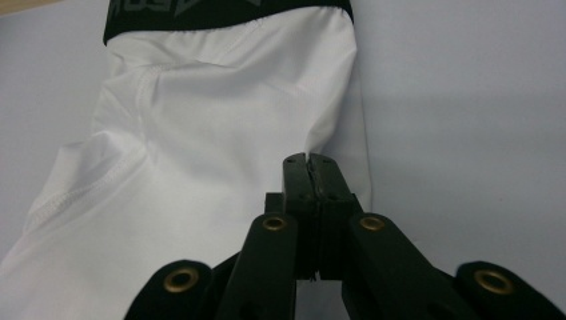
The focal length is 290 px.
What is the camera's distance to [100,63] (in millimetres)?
240

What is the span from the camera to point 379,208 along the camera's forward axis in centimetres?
12.3

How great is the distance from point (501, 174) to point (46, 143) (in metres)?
0.29

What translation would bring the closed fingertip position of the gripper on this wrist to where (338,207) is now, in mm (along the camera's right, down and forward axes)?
(6, 6, -36)

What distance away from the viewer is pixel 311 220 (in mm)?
78

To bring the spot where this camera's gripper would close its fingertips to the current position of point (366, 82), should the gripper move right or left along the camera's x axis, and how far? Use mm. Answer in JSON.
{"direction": "right", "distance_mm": 34}

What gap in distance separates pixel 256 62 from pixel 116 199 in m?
0.12

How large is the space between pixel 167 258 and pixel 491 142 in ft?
0.51

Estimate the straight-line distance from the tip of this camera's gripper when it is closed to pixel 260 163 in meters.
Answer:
0.04

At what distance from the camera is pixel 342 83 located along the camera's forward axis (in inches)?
5.42

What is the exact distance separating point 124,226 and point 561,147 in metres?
0.21

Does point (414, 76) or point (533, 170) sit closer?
point (533, 170)

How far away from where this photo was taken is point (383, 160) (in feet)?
0.43

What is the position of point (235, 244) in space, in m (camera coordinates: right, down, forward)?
(-0.020, 0.037, 0.126)

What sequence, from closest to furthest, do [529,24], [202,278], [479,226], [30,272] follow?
[202,278] → [479,226] → [529,24] → [30,272]

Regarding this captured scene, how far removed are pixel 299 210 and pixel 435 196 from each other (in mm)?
70

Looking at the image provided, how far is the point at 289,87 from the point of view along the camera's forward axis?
0.16 m

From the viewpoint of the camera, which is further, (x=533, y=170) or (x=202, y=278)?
(x=533, y=170)

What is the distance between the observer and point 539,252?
0.10 metres

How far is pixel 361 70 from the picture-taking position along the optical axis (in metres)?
0.15

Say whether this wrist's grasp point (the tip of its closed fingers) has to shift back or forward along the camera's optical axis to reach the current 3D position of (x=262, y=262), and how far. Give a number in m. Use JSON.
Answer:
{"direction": "back", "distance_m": 0.055}

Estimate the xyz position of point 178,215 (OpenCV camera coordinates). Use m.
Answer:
(-0.056, 0.030, 0.156)

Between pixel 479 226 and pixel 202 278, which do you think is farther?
pixel 479 226

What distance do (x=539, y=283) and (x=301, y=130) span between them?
0.10m

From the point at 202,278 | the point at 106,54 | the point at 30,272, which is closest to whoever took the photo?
the point at 202,278

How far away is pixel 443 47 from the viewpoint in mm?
141

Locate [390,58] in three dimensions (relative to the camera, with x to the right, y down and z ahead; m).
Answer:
(0.056, -0.052, 0.149)
